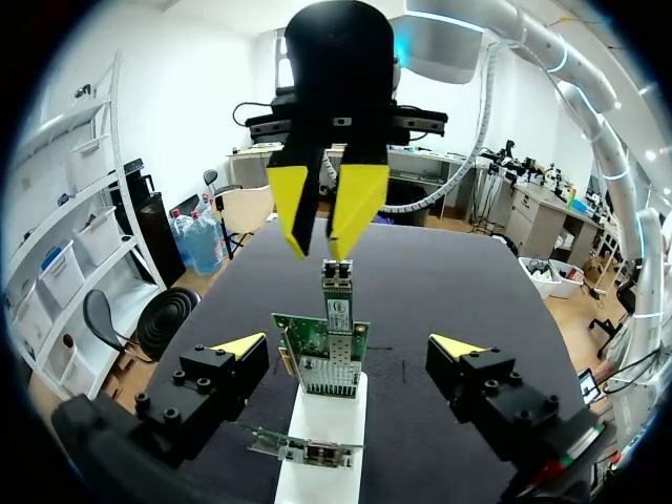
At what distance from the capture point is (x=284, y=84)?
2.323 m

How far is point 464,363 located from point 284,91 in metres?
0.225

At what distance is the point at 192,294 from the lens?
2.120 ft

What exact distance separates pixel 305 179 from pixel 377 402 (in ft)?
0.794

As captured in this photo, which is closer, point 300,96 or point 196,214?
point 300,96

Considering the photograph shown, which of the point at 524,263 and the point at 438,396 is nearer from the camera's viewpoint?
the point at 438,396

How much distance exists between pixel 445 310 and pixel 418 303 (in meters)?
0.049

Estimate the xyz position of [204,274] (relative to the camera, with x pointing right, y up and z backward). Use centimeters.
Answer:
(-117.0, -14.6, -155.0)

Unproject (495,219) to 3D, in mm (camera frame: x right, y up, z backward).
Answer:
(1590, 394, -1953)

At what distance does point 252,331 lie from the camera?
0.291 metres

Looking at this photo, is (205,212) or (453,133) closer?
(205,212)

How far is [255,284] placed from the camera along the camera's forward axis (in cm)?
37.7

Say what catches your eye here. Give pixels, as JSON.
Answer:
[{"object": "optical module", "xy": [336, 287]}]

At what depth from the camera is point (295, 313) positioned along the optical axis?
12.85 inches

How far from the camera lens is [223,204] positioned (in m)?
1.155

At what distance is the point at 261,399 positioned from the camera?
0.208 meters

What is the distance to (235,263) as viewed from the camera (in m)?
0.425

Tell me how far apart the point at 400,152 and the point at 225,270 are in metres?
2.188
